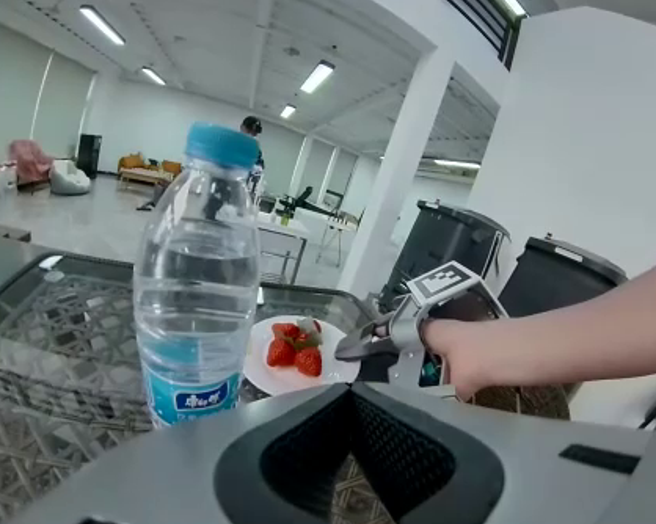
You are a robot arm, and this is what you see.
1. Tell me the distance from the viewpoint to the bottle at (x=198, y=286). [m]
0.1
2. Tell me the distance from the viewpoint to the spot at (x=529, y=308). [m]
0.8
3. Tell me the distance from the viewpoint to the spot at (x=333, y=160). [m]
5.5
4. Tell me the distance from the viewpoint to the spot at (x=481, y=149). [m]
3.2
